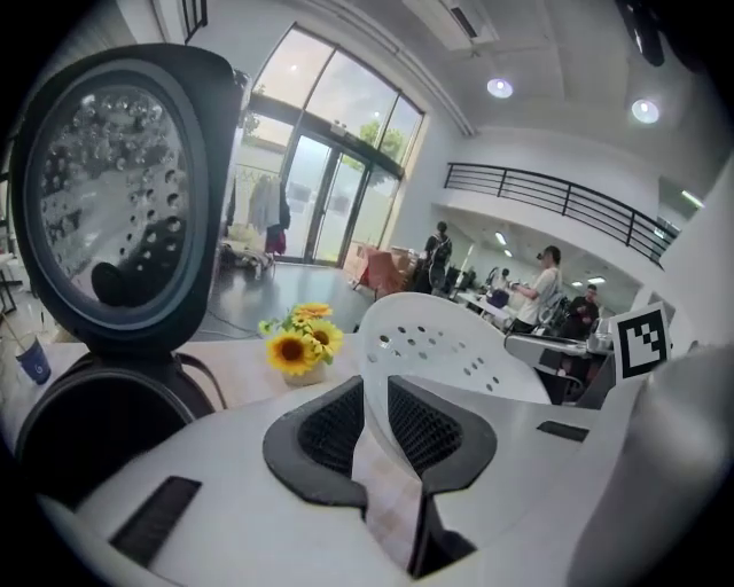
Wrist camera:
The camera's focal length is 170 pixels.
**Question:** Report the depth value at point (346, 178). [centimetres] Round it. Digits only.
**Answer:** 305

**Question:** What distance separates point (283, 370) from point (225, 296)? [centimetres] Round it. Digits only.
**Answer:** 202

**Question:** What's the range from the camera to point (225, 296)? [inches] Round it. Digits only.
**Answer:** 64

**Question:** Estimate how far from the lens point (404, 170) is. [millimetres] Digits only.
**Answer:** 3656

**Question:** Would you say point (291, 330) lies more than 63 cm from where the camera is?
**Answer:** no

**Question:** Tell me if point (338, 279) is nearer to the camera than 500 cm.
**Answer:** yes

